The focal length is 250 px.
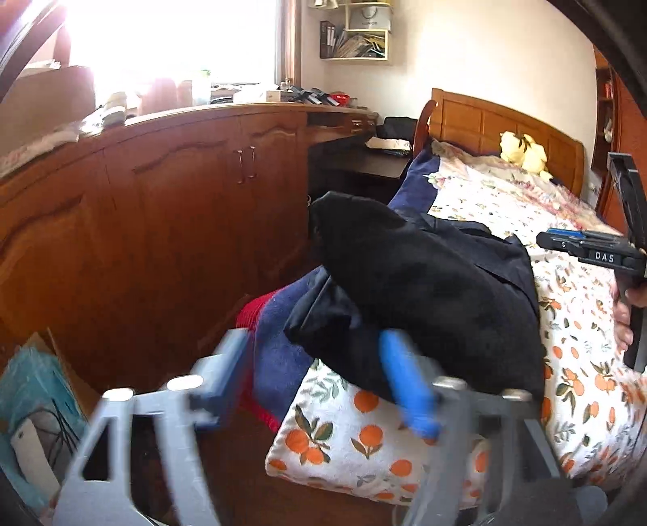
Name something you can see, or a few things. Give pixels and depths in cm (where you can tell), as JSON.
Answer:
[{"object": "yellow plush toy", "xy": [522, 153]}, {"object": "cardboard box", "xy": [37, 384]}, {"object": "long wooden cabinet", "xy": [162, 202], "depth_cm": 43.7}, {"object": "blue blanket", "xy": [279, 344], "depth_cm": 24.0}, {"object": "large black garment", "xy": [425, 283], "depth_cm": 12.6}, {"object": "bed", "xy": [586, 364]}]

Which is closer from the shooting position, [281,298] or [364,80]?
[281,298]

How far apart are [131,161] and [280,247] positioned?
2.116ft

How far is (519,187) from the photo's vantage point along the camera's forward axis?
896 millimetres

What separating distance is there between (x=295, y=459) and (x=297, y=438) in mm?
24

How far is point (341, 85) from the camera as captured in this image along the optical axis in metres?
1.60

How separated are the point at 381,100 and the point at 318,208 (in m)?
2.04

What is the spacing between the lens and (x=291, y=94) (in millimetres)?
1120

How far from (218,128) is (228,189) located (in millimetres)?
168

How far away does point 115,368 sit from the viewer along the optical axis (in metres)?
0.40

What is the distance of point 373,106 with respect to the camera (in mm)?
1634

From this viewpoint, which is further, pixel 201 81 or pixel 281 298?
pixel 201 81

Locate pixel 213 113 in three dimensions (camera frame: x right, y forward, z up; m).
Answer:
(-0.235, 0.454, 0.373)

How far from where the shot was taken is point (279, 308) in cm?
25.6

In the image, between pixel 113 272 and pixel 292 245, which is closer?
pixel 113 272

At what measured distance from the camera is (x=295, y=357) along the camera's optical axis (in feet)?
0.74

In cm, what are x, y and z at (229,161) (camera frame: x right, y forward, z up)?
(-22.2, 57.4, 29.2)

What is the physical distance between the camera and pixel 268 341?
0.24 meters
